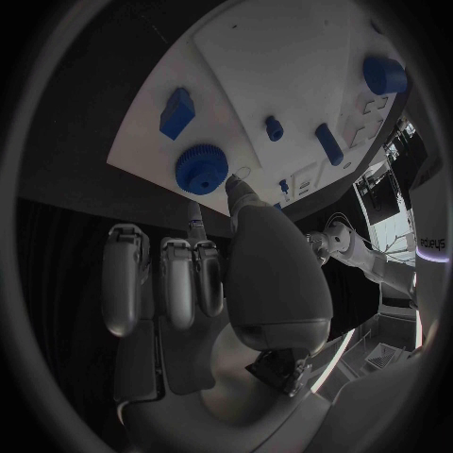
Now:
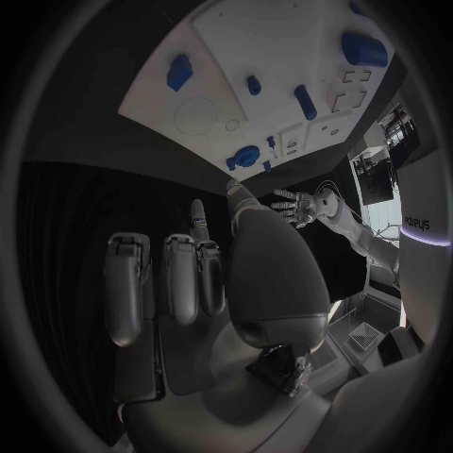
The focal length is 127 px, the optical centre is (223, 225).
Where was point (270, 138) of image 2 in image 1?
[282, 181]
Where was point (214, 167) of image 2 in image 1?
[220, 214]
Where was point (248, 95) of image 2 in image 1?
[266, 141]
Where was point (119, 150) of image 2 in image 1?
[113, 200]
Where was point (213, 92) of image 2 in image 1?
[222, 137]
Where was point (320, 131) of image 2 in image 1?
[333, 168]
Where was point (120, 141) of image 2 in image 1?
[113, 191]
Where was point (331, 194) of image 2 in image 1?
[343, 229]
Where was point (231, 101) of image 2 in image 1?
[243, 146]
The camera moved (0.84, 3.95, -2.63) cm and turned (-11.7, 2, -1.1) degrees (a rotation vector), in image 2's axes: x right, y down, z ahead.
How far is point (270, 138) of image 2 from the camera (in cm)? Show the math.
Same point in image 1: (282, 181)
Lens distortion: too large to triangulate
Estimated depth: about 22.9 cm
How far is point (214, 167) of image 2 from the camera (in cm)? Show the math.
Same point in image 1: (220, 214)
Lens distortion: too large to triangulate
Estimated depth: about 30.8 cm
